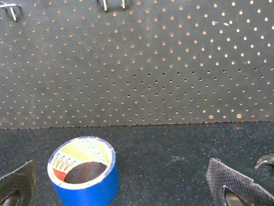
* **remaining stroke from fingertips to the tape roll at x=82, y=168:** 137 mm
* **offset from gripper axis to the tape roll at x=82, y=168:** left by 64 mm and down by 153 mm
